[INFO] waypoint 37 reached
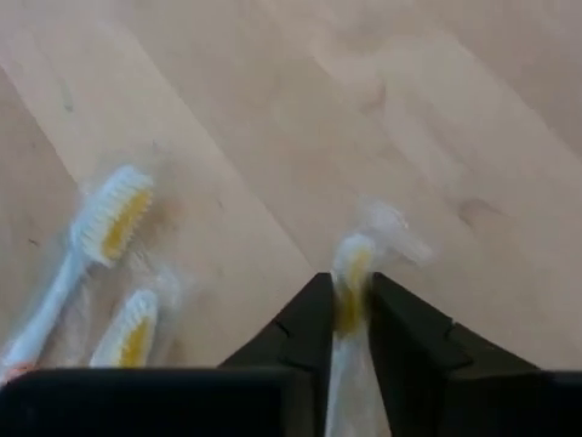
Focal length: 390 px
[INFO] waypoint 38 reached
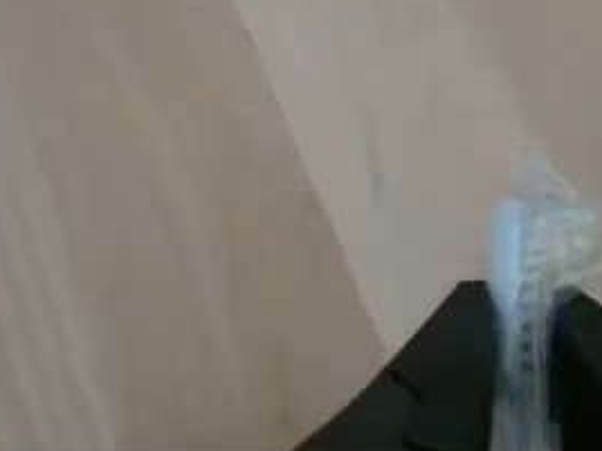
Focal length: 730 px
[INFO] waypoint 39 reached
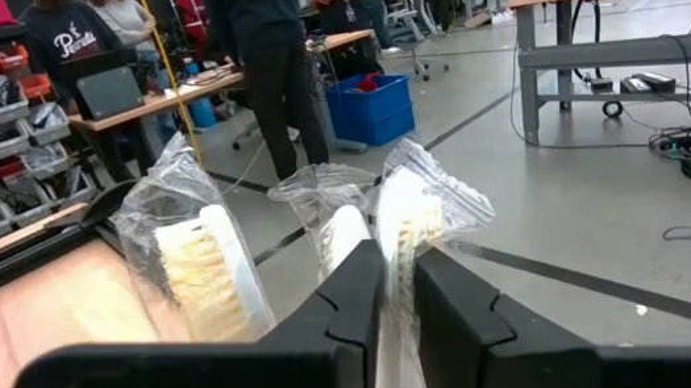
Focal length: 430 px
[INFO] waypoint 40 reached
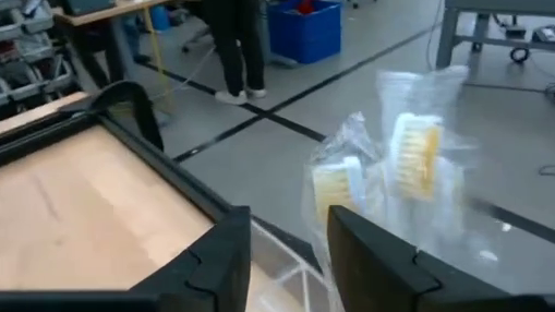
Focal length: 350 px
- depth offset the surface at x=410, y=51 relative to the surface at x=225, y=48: 26.1 inches
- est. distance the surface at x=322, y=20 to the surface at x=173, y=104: 51.9 inches
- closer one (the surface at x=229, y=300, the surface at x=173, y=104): The surface at x=229, y=300
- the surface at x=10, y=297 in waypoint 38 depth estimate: 5.7 inches
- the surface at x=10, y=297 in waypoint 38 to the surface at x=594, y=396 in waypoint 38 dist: 4.3 inches
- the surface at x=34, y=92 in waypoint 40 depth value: 70.9 inches
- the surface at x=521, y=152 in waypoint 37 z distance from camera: 5.0 inches
